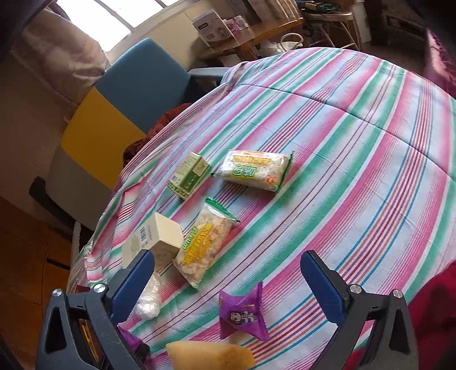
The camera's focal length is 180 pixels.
From the viewpoint of this photo, the green box at column 189, row 174 is 26.0 cm away.
Measured in 3D, the distance from the green box at column 189, row 174 to the white box at column 155, row 242 is 11.4 cm.
Width-wise, the green box at column 189, row 174 comes in at 4.1 cm.
In this image, the depth of the white box at column 155, row 242 is roughly 19.7 cm.
The maximum extent of the green box at column 189, row 174 is roughly 6.8 cm.
